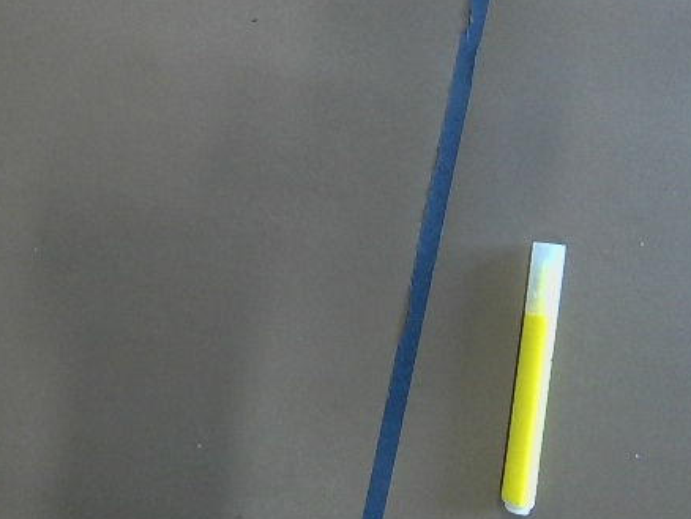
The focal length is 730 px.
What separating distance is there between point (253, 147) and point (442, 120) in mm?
96

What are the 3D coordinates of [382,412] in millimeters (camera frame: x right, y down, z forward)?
(18, 77, 373)

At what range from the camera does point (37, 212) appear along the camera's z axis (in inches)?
14.34

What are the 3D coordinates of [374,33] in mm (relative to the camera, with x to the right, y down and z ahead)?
(15, -114, 367)

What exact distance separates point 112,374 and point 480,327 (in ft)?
0.616

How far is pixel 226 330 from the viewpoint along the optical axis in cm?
36.9

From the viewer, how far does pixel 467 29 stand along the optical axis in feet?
1.209

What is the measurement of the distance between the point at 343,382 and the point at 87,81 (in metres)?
0.202

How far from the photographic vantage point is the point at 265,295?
0.369 m

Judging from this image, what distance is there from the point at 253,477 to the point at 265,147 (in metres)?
0.167

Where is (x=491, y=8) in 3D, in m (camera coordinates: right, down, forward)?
(0.073, -0.126, 0.369)

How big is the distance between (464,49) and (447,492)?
0.729 ft

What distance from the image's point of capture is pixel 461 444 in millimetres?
374

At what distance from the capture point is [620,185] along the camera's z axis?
0.373 meters

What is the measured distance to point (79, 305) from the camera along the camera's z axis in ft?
1.202

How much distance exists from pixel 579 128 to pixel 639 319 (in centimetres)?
9.9

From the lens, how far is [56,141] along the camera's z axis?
364 mm

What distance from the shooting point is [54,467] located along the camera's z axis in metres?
0.368
